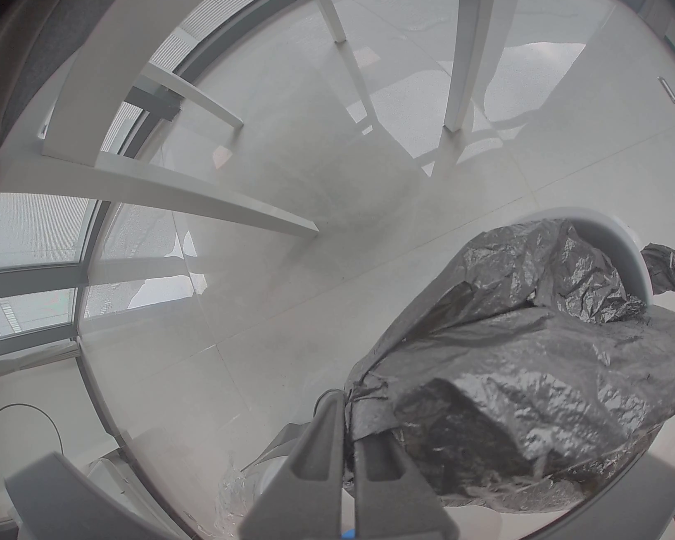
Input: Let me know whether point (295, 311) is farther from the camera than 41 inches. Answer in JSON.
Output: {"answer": false}
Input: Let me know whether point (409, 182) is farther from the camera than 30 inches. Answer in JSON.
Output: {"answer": false}
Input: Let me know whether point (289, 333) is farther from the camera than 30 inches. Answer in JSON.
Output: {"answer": false}
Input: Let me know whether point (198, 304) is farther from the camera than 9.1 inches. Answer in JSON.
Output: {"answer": true}
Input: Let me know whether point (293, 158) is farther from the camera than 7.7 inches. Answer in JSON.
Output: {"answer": true}
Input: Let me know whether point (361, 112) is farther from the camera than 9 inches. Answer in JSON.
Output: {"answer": true}
